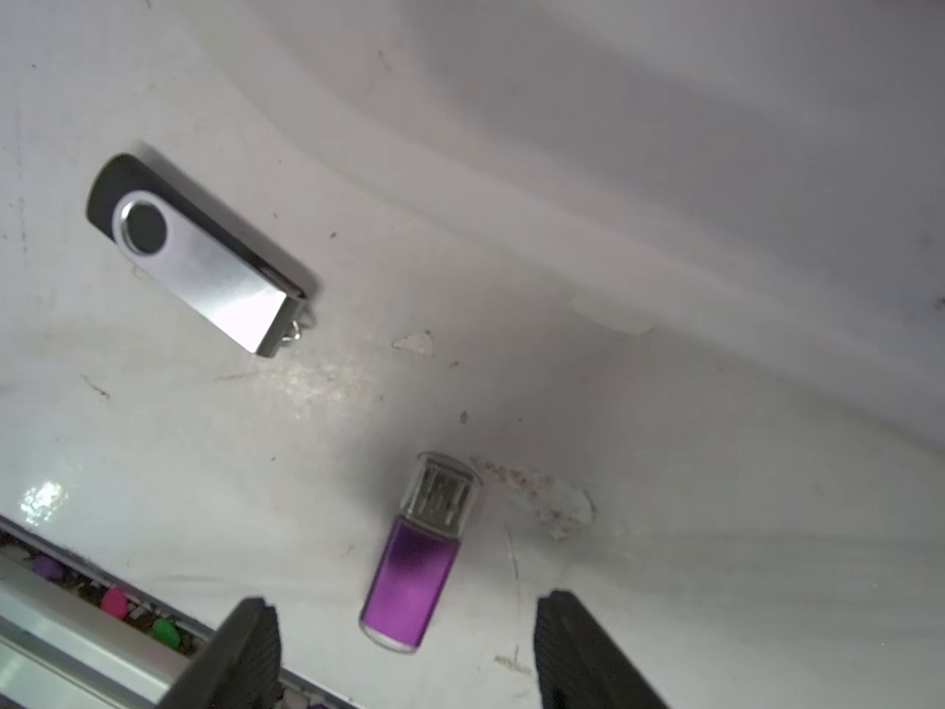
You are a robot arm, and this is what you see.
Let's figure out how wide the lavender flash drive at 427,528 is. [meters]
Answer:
0.017 meters
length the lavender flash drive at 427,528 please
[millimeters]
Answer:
50 millimeters
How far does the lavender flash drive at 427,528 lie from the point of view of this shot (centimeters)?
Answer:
12.1 centimeters
